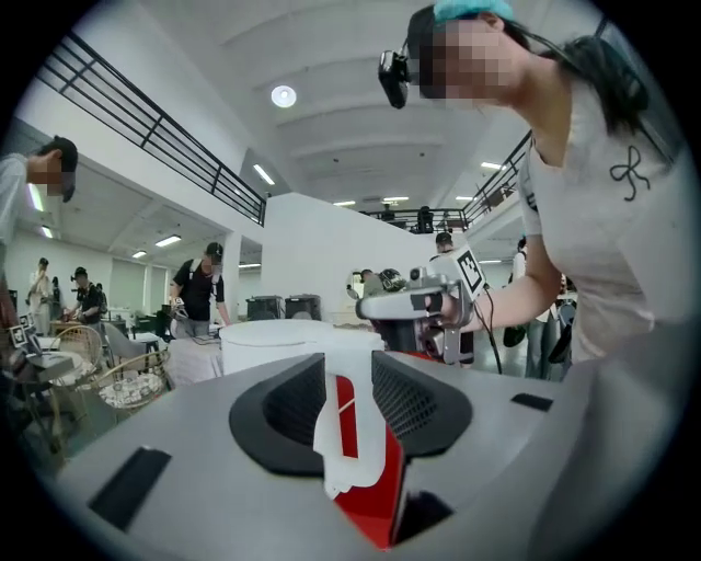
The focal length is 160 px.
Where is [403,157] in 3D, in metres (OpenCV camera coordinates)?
(1.900, -4.261, 4.951)

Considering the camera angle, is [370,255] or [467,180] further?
[467,180]

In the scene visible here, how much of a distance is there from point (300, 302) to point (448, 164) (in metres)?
6.832

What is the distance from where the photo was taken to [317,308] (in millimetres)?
2715

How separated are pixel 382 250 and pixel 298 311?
2.010 m

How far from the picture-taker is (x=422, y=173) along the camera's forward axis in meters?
5.571

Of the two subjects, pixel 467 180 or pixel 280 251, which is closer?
pixel 280 251

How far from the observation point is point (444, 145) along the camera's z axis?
4.182 metres

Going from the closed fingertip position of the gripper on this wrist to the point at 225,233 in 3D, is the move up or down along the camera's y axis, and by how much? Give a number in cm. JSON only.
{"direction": "up", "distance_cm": 92.7}

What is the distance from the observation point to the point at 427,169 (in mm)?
5332

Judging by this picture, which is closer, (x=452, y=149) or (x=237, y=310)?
(x=237, y=310)

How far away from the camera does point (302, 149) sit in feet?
15.226

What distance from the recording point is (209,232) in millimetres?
3030

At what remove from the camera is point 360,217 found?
133.38 inches

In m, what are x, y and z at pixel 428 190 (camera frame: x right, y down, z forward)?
(3.499, -3.881, 6.440)

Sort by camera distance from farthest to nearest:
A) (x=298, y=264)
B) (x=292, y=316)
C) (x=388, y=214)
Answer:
(x=388, y=214) → (x=298, y=264) → (x=292, y=316)

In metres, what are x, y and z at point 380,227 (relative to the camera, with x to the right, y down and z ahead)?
(0.640, -1.046, 3.339)

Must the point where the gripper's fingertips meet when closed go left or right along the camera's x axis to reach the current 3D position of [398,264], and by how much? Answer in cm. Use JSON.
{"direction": "right", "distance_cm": 97.1}

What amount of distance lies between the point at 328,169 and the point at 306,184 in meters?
1.222

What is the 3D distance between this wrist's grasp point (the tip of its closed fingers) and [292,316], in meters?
2.585

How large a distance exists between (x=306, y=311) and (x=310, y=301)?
167 millimetres

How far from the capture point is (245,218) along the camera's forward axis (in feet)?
9.882

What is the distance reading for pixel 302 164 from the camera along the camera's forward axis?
532.9 cm

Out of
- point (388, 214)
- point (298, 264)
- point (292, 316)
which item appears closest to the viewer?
point (292, 316)

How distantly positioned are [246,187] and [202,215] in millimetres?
1517

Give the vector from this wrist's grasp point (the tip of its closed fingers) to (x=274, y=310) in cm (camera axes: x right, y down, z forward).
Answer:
(-134.3, 53.6, 263.4)

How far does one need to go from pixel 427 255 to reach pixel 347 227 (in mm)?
1793
